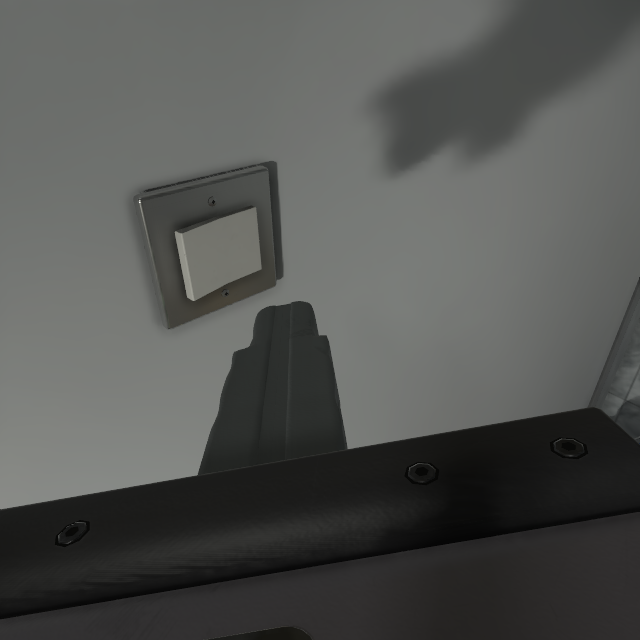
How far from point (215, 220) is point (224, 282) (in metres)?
0.04

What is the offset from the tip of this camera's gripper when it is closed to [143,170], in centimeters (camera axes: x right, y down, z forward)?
(-8.3, -8.5, 7.0)

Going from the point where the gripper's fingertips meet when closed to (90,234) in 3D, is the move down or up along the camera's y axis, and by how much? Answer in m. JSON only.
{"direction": "up", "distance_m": 0.050}

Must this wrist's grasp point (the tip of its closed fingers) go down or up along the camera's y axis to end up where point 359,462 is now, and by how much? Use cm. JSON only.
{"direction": "down", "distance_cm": 1.7}

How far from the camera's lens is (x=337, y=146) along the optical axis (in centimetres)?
34.0

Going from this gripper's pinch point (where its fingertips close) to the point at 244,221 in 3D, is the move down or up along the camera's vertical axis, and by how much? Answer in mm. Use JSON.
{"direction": "up", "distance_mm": 66}

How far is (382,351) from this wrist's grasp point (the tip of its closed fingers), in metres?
0.32

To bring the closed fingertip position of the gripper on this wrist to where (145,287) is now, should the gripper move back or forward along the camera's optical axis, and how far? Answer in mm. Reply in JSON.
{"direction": "forward", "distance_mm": 99}

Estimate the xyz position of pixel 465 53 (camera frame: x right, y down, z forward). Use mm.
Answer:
(119, -218, 390)

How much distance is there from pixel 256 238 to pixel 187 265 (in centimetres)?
5.3

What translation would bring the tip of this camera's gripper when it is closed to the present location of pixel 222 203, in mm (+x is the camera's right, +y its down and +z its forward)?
(-46, -75, 99)

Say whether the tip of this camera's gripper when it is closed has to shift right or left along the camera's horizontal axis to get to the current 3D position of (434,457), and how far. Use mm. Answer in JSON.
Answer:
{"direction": "right", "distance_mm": 29}

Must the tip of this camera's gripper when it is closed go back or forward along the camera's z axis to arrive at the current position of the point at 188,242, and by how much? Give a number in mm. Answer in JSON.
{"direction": "forward", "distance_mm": 83}

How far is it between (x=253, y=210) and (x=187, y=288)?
63 mm

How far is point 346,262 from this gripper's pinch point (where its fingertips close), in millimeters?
222

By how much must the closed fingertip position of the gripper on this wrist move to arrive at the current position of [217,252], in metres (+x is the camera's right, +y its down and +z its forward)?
(-0.050, -0.046, 0.103)

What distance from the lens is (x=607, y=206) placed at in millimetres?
774

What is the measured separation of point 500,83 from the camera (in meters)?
0.44

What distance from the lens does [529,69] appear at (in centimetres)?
46.2

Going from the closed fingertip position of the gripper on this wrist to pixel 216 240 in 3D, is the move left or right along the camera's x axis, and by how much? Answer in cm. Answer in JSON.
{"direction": "left", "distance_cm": 5.0}
